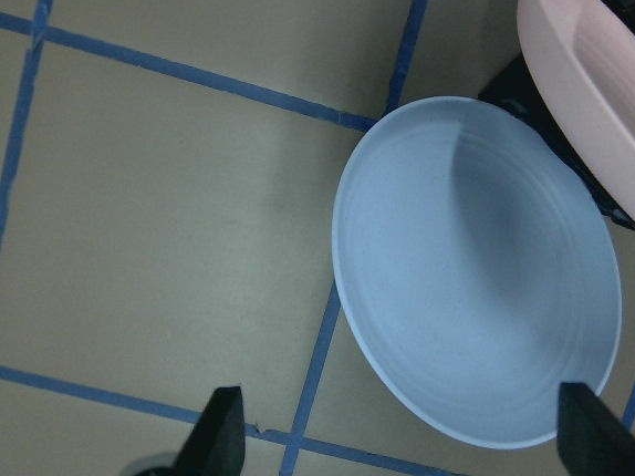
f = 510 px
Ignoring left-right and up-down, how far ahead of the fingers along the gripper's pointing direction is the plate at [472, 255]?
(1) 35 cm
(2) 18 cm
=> 2
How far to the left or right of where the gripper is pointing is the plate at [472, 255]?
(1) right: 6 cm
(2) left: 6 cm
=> 1
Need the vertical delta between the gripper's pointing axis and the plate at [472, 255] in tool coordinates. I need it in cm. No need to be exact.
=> Up: 1 cm.
